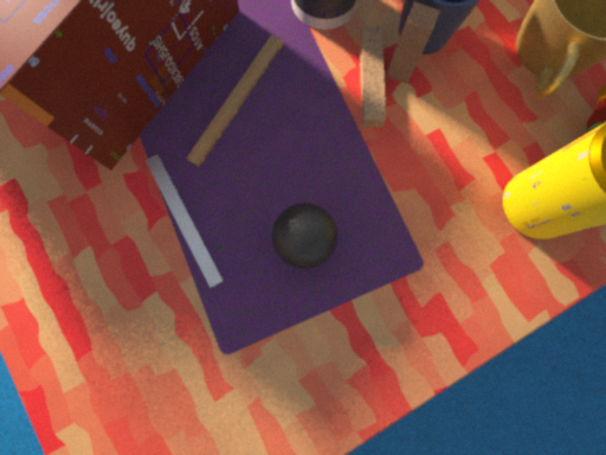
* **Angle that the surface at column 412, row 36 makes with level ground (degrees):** 90
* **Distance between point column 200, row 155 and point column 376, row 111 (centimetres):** 17.4
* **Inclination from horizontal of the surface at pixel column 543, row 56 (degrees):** 82
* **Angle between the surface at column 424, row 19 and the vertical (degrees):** 89
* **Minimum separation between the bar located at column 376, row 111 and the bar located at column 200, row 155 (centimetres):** 7.8
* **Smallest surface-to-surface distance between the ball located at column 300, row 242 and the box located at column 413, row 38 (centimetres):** 16.0
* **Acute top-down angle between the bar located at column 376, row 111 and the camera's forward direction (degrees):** 1
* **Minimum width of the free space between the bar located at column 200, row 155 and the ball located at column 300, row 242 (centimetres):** 9.8
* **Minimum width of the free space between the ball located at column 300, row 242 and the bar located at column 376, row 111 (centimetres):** 10.0
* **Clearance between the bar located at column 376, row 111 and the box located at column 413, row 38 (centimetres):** 0.6
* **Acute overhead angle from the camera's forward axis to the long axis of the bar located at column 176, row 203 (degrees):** 30
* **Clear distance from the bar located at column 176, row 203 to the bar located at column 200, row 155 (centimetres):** 2.3
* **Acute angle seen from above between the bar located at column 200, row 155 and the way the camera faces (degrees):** 30
